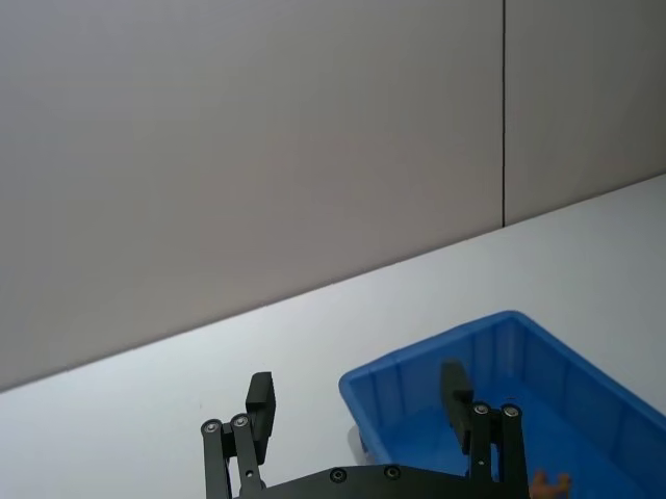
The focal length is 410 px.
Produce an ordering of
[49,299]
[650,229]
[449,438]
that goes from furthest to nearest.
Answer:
[650,229] > [49,299] > [449,438]

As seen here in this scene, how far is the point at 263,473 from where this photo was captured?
0.34m

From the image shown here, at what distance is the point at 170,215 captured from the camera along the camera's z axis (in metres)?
0.47

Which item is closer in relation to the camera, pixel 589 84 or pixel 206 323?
pixel 206 323

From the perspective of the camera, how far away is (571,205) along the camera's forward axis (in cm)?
68.3

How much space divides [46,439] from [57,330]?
12.1 cm

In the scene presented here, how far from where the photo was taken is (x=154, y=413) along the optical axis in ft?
1.34

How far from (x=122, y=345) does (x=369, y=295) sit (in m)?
0.32

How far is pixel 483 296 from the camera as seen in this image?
1.657 ft

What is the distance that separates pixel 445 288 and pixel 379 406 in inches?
9.57

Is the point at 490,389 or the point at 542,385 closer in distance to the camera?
the point at 542,385

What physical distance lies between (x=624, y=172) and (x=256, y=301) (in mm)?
662

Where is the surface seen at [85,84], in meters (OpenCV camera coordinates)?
(-0.247, -0.158, 0.403)

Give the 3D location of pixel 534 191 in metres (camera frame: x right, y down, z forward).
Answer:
(0.319, -0.082, 0.653)

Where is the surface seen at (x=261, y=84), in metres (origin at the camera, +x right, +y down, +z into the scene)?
(-0.082, -0.178, 0.458)

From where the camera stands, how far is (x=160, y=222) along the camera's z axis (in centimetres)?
46.8

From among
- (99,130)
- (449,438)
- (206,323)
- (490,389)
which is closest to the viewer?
(449,438)

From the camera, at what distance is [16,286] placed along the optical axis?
0.43 metres

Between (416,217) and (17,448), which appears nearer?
(17,448)

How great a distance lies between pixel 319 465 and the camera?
0.34m

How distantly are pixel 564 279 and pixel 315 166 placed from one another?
1.126 ft

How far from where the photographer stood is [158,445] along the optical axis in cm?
37.3

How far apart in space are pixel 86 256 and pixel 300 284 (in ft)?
0.84
